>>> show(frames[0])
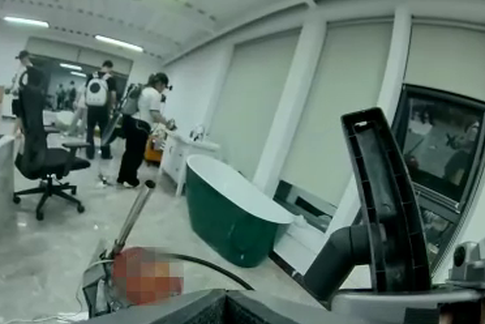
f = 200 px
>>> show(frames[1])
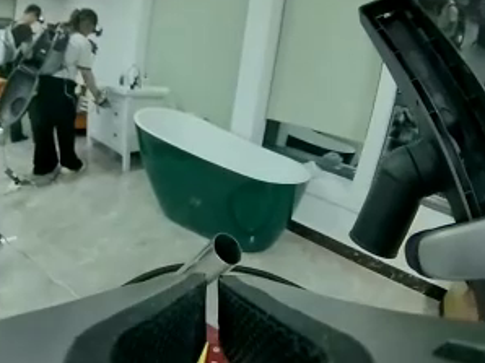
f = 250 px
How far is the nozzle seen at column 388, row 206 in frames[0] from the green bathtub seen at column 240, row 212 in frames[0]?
The distance is about 134.4 cm.

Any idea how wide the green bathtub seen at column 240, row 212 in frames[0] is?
96.8 cm

